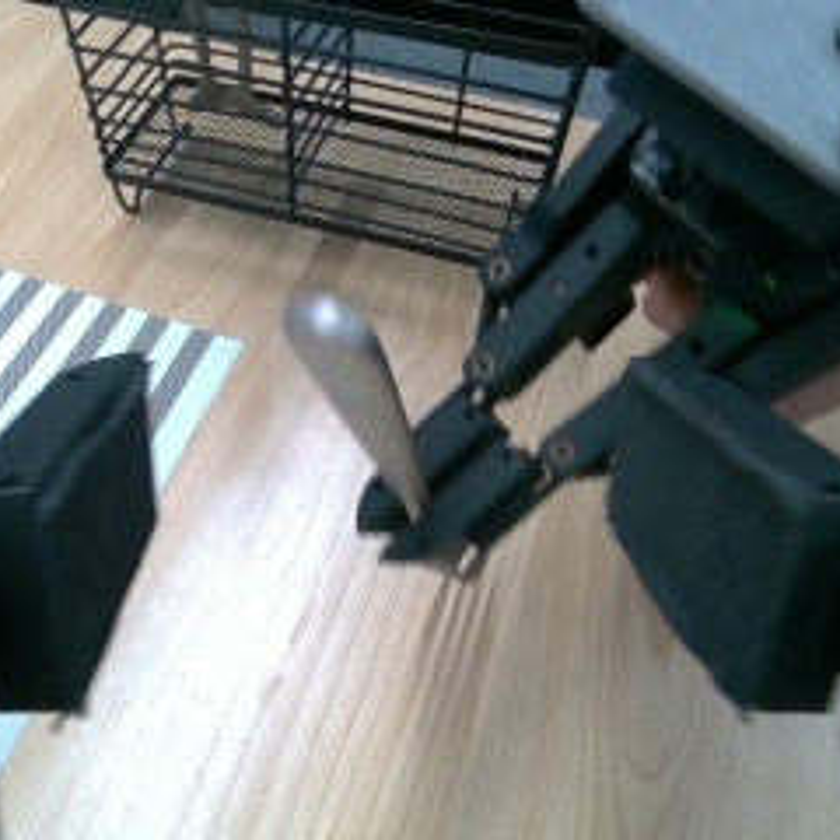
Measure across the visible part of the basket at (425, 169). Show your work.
Real size ≈ 25.5 cm
Edges: (96, 131), (565, 131)
Size in the image = 565 − 96 = 469 px
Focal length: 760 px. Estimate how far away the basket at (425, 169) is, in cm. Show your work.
Distance from the camera = focal length × real size / size in the image = 760 × 25.5 / 469 = 41.3 cm
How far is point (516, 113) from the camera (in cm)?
41.9
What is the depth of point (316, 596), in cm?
27.6
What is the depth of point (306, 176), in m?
0.396
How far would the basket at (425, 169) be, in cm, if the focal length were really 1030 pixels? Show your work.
Distance from the camera = focal length × real size / size in the image = 1030 × 25.5 / 469 = 56.0 cm
